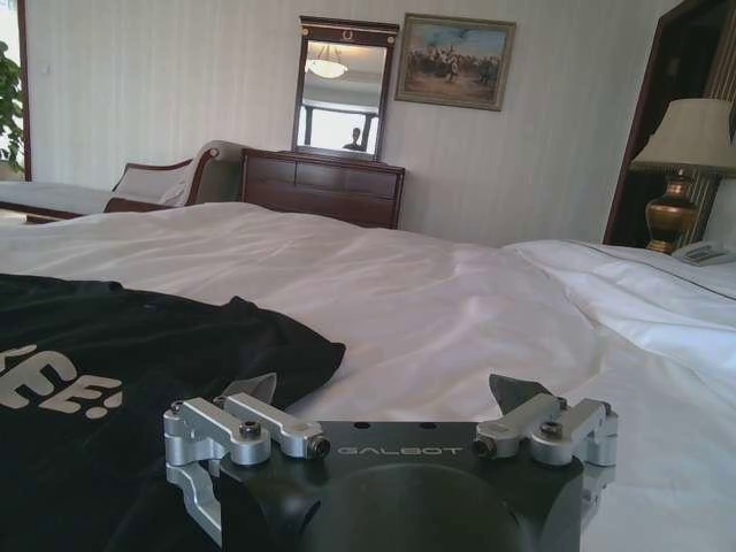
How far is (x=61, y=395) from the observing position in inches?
13.84

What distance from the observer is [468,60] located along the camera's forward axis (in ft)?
10.89

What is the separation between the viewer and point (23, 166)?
4.03 m

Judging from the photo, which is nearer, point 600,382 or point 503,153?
point 600,382

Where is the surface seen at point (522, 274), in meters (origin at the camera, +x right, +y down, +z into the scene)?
(0.357, -0.013, 1.005)

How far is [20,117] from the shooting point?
4097 millimetres

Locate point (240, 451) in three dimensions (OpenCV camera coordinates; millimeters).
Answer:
(-35, 49, 128)

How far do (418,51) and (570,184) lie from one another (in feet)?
5.02

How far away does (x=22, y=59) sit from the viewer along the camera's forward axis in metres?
3.76

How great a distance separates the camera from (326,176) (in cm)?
314.7

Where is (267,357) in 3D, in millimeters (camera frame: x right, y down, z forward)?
(-88, 71, 417)

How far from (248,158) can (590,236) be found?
8.614ft

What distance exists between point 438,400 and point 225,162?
3.01 metres

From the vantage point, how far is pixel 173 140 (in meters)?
3.74

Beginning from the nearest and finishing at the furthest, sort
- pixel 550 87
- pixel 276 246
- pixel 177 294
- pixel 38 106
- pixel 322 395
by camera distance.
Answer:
pixel 322 395, pixel 177 294, pixel 276 246, pixel 550 87, pixel 38 106

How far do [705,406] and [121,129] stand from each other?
169.94 inches

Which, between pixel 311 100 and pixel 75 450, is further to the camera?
pixel 311 100

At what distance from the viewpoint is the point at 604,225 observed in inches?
135.40

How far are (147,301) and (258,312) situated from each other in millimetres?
125

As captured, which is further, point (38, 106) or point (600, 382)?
point (38, 106)

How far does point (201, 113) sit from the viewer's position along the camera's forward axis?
3.66 meters

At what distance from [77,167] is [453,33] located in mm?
3314

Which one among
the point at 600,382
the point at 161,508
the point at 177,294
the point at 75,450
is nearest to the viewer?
the point at 161,508
